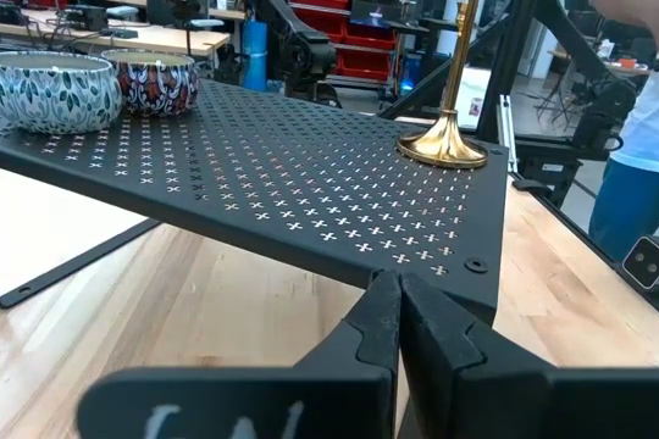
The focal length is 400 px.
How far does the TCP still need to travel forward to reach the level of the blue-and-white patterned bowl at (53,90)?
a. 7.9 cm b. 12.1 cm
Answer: b. 12.1 cm
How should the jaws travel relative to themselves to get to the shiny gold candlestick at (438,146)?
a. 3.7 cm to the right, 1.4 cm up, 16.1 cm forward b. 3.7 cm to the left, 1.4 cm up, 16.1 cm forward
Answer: a. 3.7 cm to the right, 1.4 cm up, 16.1 cm forward
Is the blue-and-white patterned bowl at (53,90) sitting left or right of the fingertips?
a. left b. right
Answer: a. left
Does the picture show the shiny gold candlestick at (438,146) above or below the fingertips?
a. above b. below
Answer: a. above
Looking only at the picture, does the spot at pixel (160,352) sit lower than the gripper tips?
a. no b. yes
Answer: b. yes
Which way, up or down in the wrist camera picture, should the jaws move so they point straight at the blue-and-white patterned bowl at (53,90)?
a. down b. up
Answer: b. up
